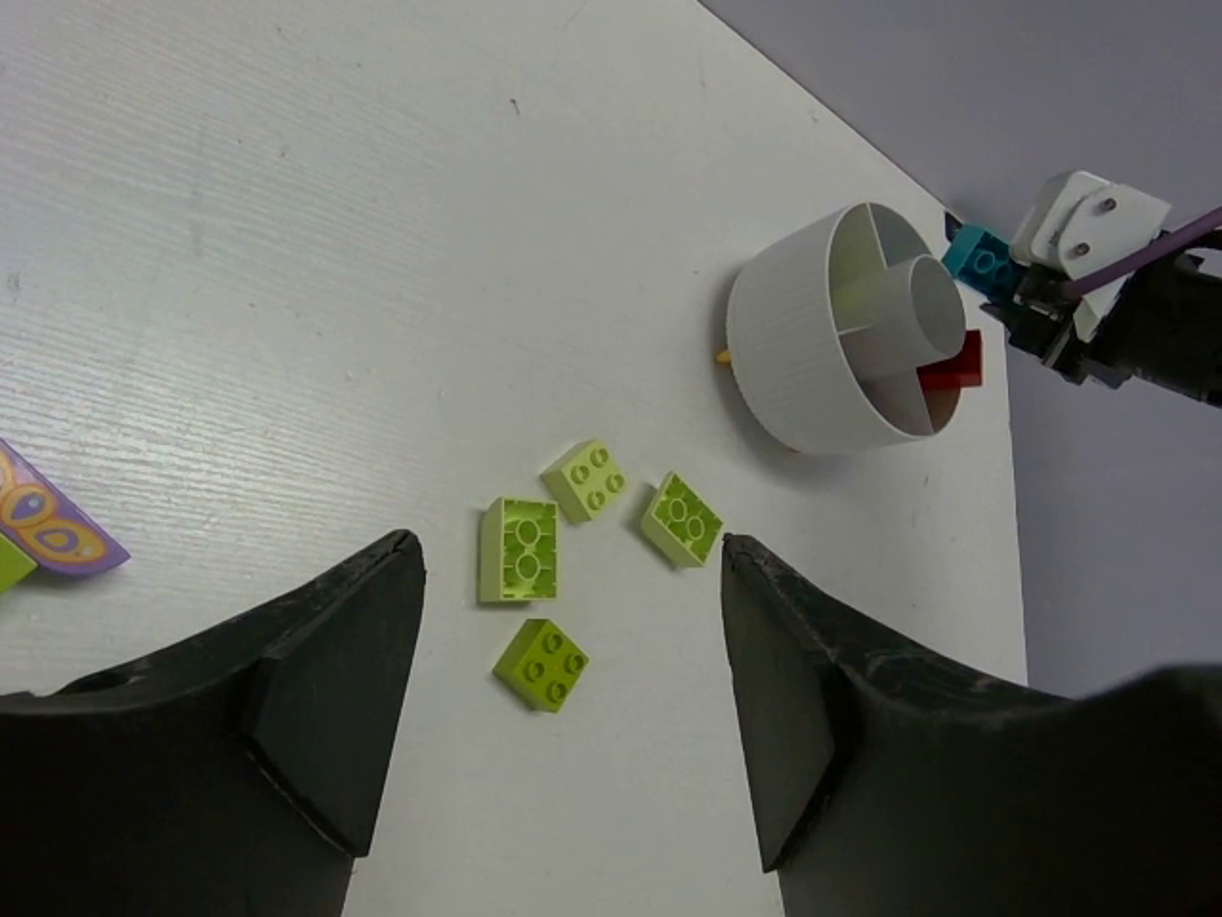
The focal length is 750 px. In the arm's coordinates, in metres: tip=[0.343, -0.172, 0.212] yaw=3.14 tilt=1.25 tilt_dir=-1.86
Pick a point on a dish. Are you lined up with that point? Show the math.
Dish: at (802, 375)
Spot straight below the gripper: (265, 605)
Gap right in the picture ≈ 0.257 m
Gap up in the picture ≈ 0.138 m
Picture right, in the arm's axes = (cos(yaw), sin(yaw)) = (cos(3.14), sin(3.14)) = (-1.000, 0.002)
Picture up, in the arm's axes = (-sin(yaw), cos(yaw)) = (-0.002, -1.000)
Move = gap right × picture right + gap up × picture up = 0.257 × (-1.000, 0.002) + 0.138 × (-0.002, -1.000) = (-0.257, -0.137) m
Goal = tip + move = (0.343, -0.172) + (-0.257, -0.137) = (0.086, -0.309) m
Length of the move = √((-0.257)² + (-0.137)²) = 0.291 m
Lined up (within 0.02 m)? 0.291 ≥ 0.02, so no
